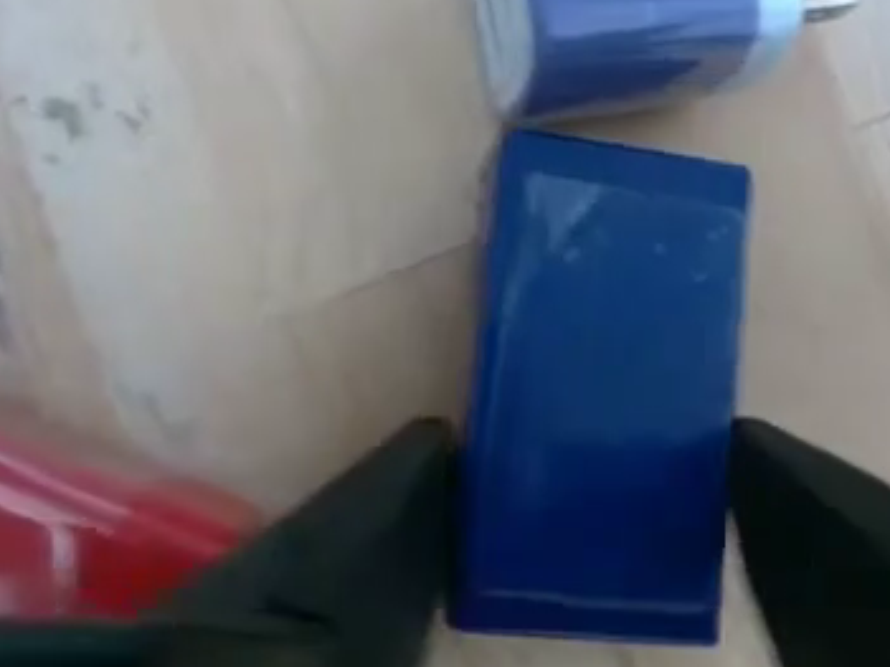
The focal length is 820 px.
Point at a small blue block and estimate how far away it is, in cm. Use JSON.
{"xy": [599, 417], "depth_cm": 9.6}
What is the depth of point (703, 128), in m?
0.13
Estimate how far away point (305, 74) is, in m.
0.12
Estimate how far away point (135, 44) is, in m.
0.11
